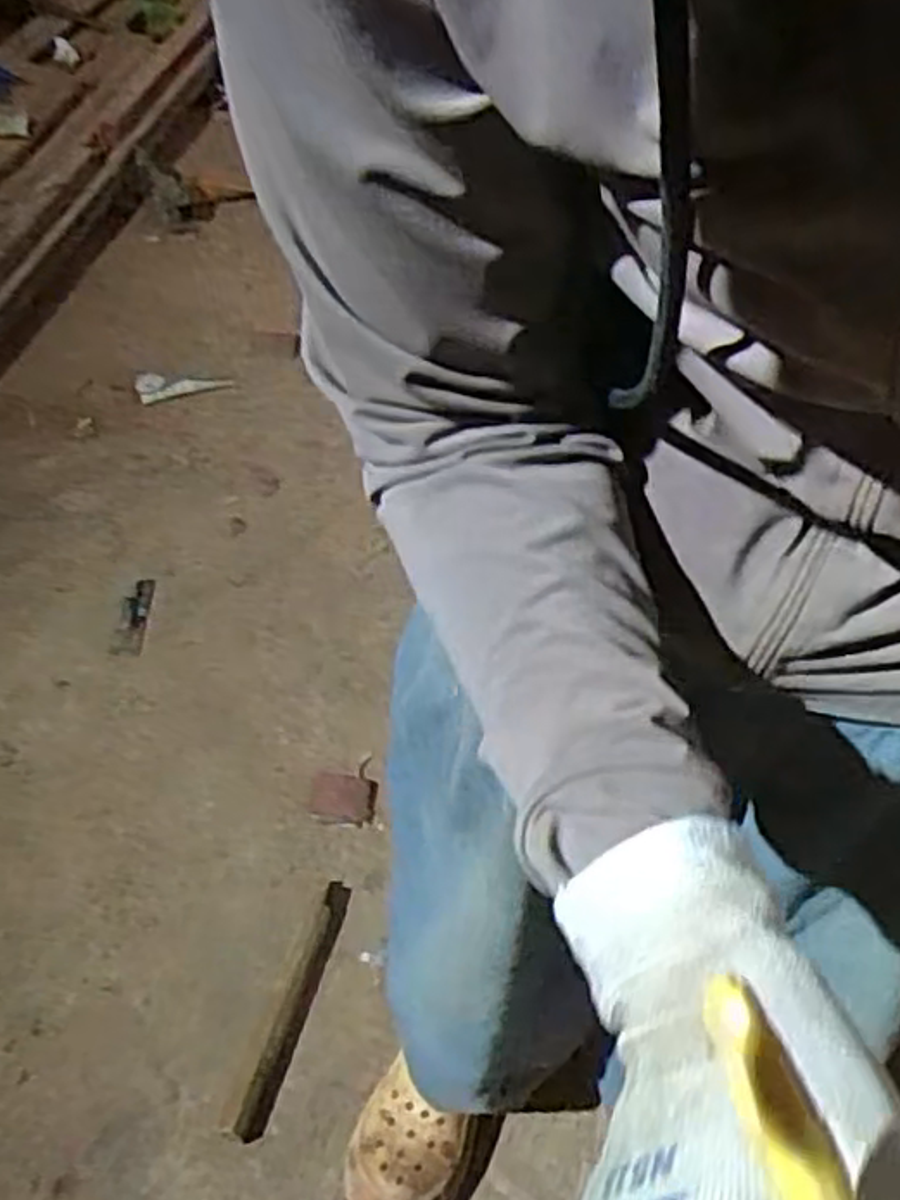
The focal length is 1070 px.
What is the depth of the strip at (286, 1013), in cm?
120.0
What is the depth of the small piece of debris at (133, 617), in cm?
157.7
